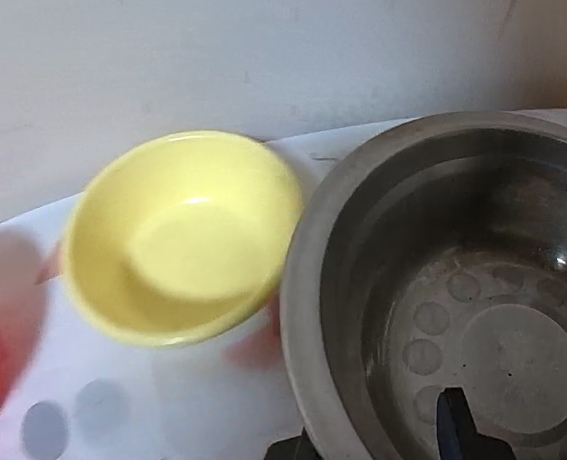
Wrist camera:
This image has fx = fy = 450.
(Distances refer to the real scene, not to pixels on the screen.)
- Euclidean distance point (101, 453) to point (179, 384): 54 millimetres.
- camera depth of point (544, 36): 276 millimetres.
- point (259, 340) z-depth: 215 millimetres.
